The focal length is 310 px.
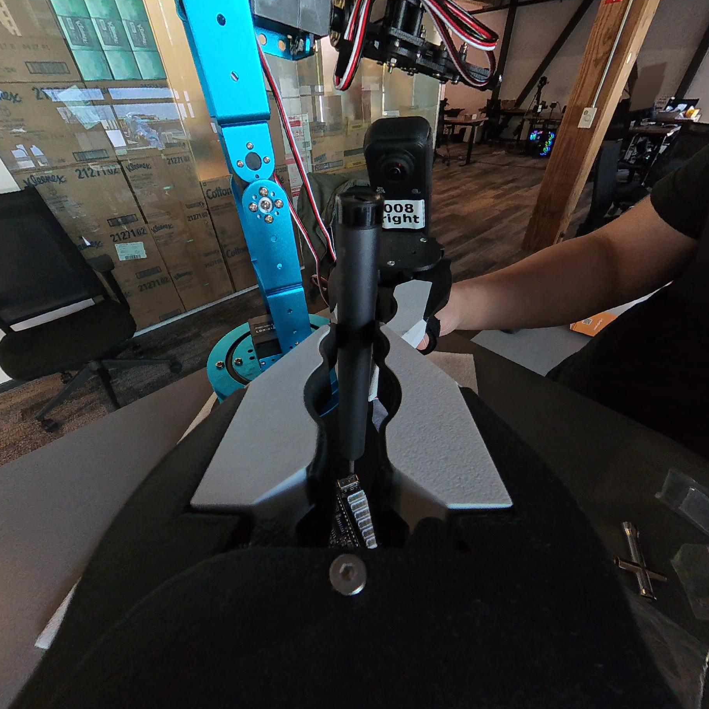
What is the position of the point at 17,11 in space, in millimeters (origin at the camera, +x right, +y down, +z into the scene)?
(-1420, -1457, 1346)

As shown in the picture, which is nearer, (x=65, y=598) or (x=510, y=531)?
(x=510, y=531)

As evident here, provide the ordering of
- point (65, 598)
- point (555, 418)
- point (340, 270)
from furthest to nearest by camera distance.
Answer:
point (555, 418) → point (65, 598) → point (340, 270)

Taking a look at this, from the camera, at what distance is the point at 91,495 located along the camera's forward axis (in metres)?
0.262

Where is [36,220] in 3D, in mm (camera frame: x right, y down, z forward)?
(-1545, -663, 1554)

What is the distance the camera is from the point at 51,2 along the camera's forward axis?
139.7cm

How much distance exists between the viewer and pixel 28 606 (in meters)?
0.207

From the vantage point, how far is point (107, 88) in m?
1.631

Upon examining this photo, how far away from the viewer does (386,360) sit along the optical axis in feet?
0.353

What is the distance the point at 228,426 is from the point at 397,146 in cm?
20.5

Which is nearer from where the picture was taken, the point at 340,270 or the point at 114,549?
the point at 114,549

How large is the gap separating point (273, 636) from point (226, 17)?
0.201 metres

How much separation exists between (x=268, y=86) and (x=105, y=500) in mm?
2539

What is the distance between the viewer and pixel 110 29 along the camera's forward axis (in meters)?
1.548

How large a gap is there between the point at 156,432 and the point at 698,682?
0.417 metres

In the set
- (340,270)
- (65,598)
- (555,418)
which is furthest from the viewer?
(555,418)

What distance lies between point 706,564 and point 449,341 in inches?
10.81

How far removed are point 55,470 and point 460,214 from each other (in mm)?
4571

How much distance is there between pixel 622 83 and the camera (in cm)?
221.8

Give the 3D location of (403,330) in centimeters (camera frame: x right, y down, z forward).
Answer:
(3.2, -1.6, 19.6)

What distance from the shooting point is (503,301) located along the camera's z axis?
332mm

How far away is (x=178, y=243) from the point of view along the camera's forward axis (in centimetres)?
219.5

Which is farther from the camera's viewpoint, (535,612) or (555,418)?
(555,418)
